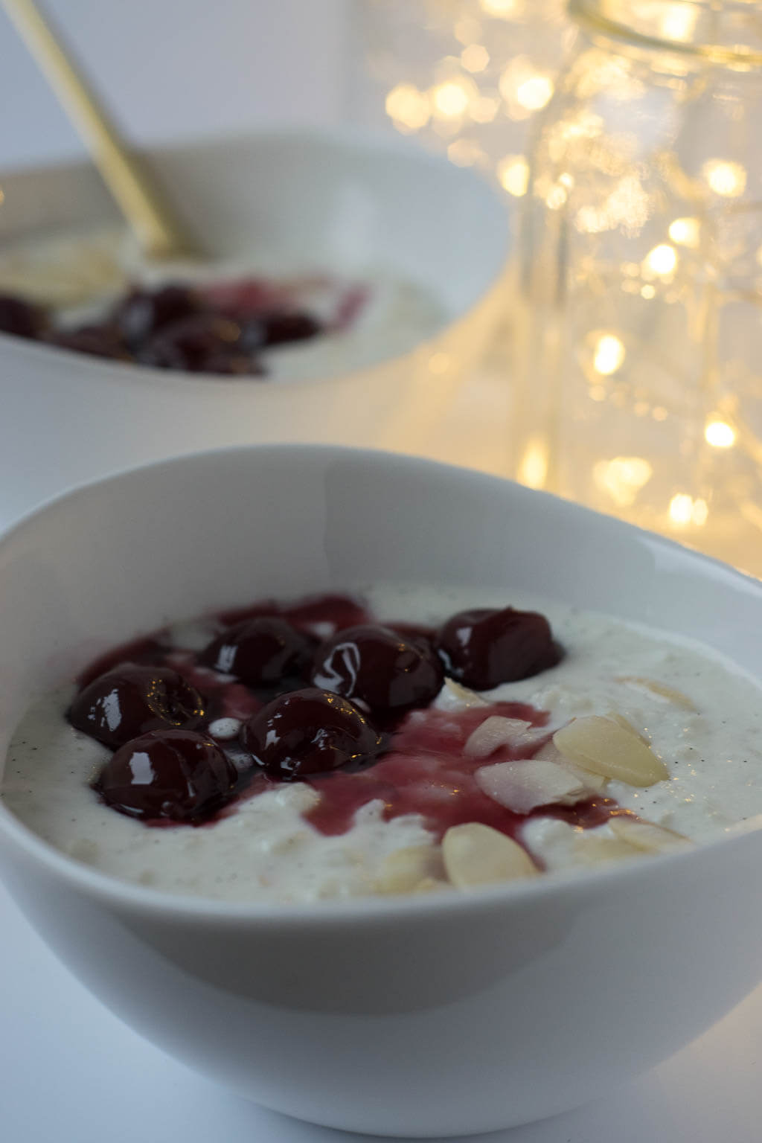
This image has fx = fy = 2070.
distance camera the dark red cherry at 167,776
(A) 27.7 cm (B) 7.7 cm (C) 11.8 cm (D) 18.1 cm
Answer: A
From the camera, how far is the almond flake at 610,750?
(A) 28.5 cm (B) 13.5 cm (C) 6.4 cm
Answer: A
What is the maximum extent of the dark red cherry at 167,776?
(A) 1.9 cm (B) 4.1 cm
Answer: A
